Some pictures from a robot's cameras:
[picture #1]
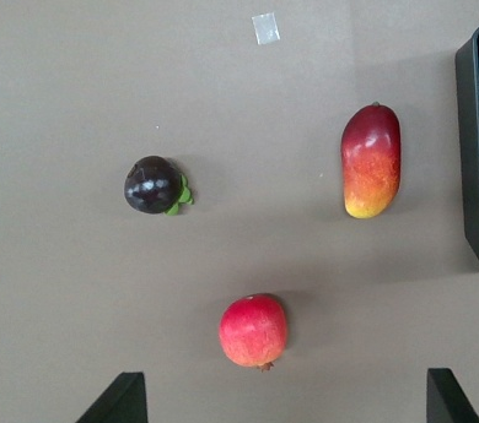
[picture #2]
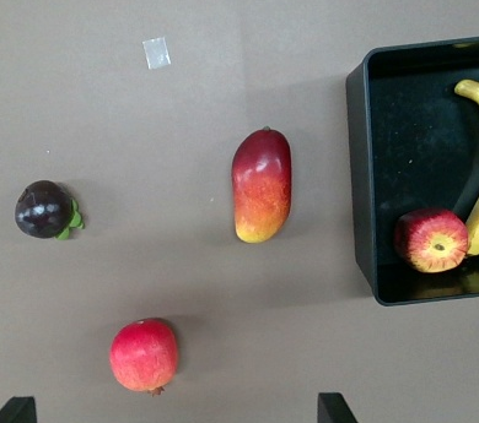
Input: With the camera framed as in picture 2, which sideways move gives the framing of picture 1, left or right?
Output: Left
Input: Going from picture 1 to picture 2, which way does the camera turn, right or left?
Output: Right
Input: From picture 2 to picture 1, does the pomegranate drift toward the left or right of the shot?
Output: Right
